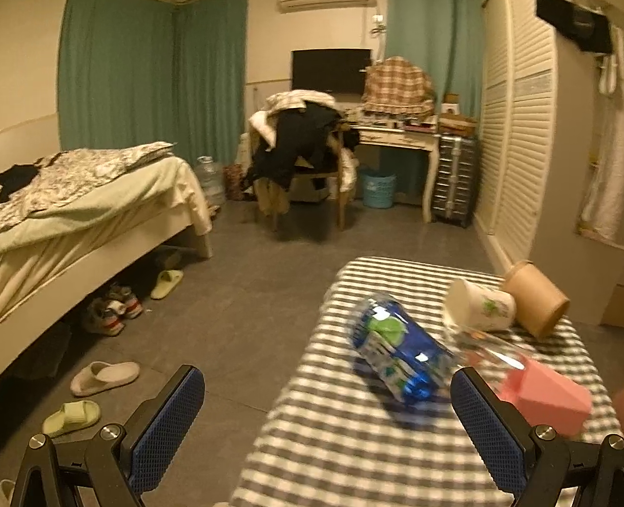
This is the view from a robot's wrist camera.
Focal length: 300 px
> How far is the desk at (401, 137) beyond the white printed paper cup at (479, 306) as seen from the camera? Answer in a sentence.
The desk at (401, 137) is farther by 179.1 centimeters.
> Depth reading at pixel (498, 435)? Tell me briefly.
About 6.4 centimeters.
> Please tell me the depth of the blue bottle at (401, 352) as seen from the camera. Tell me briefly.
24.5 centimeters or so.
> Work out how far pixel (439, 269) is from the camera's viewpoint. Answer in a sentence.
That's 50.9 centimeters.
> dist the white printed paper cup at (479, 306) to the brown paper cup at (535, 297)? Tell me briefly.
Roughly 9.2 centimeters in a straight line.
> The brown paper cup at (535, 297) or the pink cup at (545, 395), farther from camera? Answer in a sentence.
The brown paper cup is further.
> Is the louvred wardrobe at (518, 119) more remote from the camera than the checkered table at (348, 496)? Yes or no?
yes
